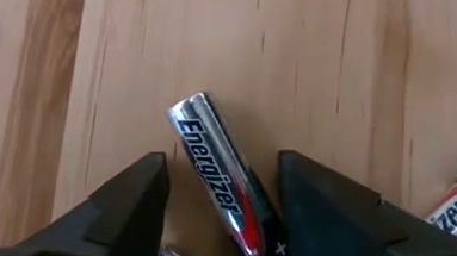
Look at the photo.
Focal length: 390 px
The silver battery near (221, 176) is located 0.6 inches from the end effector's fingertips.
